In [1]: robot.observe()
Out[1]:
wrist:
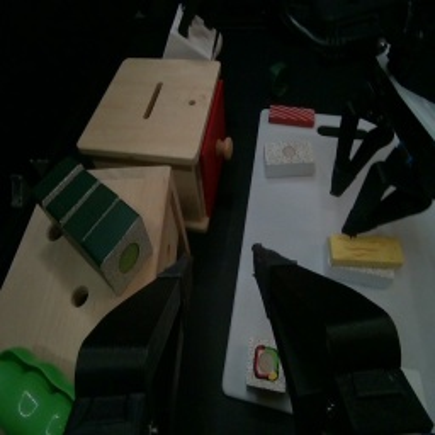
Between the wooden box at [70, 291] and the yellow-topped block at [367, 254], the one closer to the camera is the wooden box.
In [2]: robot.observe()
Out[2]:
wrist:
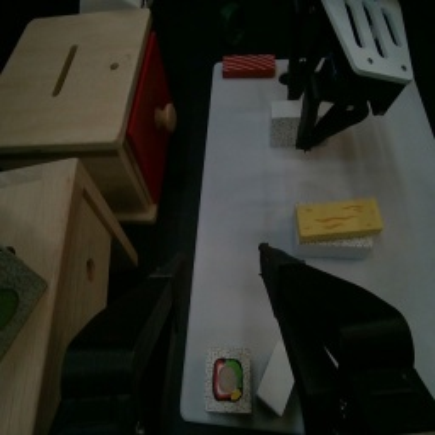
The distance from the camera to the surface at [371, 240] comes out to 24.4 cm.
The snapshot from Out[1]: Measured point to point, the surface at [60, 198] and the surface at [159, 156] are 11.5 cm apart.
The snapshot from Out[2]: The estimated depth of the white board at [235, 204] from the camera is 29.2 cm.
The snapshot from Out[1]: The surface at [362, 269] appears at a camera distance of 29.2 cm.
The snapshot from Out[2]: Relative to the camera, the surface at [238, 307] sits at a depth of 25.2 cm.
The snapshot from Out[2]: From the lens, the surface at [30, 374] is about 13.3 cm away.
